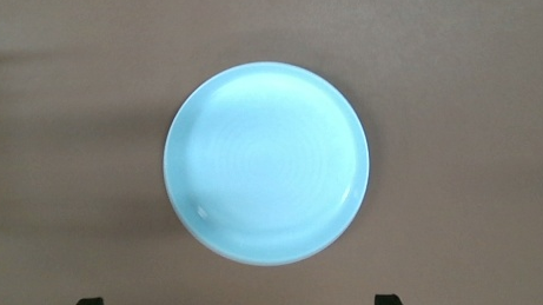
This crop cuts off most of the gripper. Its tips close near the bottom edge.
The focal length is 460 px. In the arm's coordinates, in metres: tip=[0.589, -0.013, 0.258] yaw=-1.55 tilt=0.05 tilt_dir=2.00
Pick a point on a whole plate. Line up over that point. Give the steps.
Whole plate: at (265, 160)
Where the gripper would land: (269, 164)
Gap right in the picture ≈ -0.004 m
Gap up in the picture ≈ 0.004 m
Picture right, in the arm's axes = (cos(yaw), sin(yaw)) = (cos(-1.55), sin(-1.55)) = (0.021, -1.000)
Picture up, in the arm's axes = (-sin(yaw), cos(yaw)) = (1.000, 0.021)
Move = gap right × picture right + gap up × picture up = -0.004 × (0.021, -1.000) + 0.004 × (1.000, 0.021) = (0.004, 0.004) m
Goal = tip + move = (0.589, -0.013) + (0.004, 0.004) = (0.593, -0.009) m
Length of the move = √(0.004² + 0.004²) = 0.006 m
Lined up already (within 0.02 m)? 0.006 < 0.02, so yes
